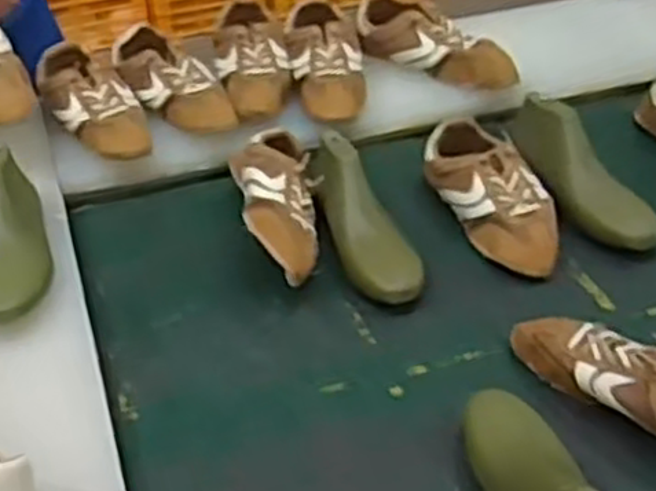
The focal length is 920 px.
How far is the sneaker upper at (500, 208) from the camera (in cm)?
111.4
